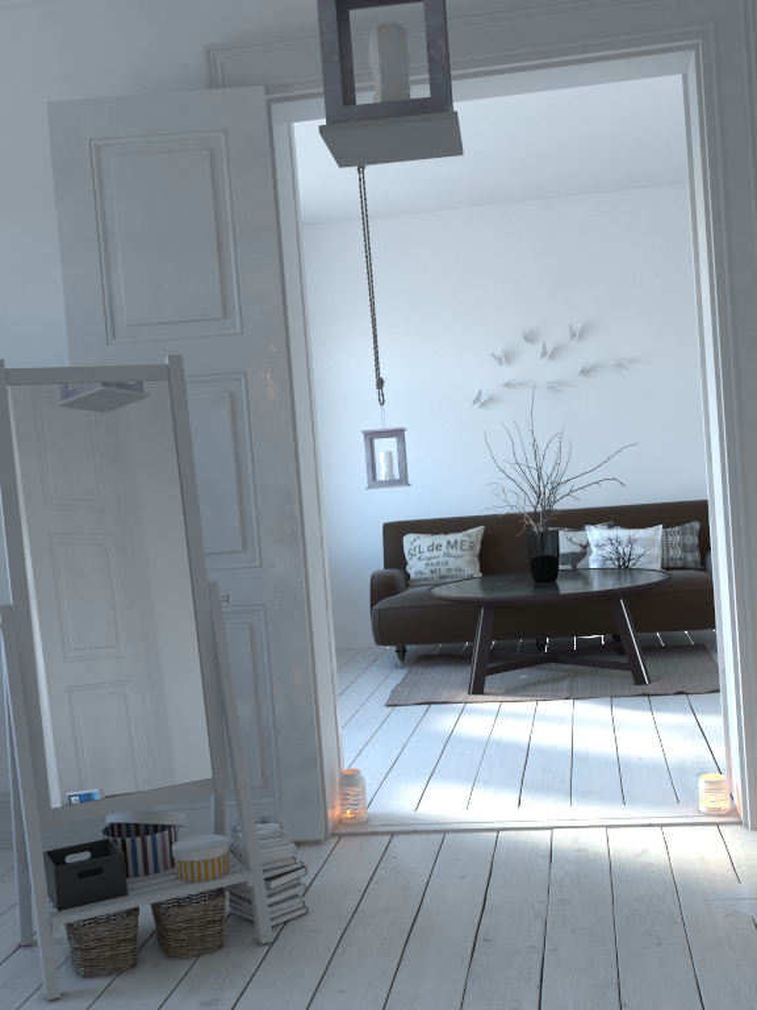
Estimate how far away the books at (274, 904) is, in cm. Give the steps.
Edge pixels: (228, 905), (306, 907)
Actual size ~ 20.7 cm
Size in pixels = sqrt((306 - 228)**2 + (907 - 905)**2) = 78 px
Focal length ~ 1170 px
Distance from the camera = focal length * actual size / size in pixels = 1170 * 20.7 / 78 = 310.5 cm
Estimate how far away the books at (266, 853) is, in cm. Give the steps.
Edge pixels: (233, 852), (295, 846)
Actual size ~ 16.5 cm
Size in pixels = sqrt((295 - 233)**2 + (852 - 846)**2) = 62 px
Distance from the camera = focal length * actual size / size in pixels = 1170 * 16.5 / 62 = 311.4 cm
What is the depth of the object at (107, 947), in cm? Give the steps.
Edge pixels: (70, 952), (137, 936)
Actual size ~ 17.1 cm
Size in pixels = sqrt((137 - 70)**2 + (952 - 936)**2) = 69 px
Distance from the camera = focal length * actual size / size in pixels = 1170 * 17.1 / 69 = 290.0 cm
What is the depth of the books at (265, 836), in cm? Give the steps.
Edge pixels: (231, 842), (286, 831)
Actual size ~ 15.0 cm
Size in pixels = sqrt((286 - 231)**2 + (842 - 831)**2) = 56 px
Distance from the camera = focal length * actual size / size in pixels = 1170 * 15.0 / 56 = 313.4 cm
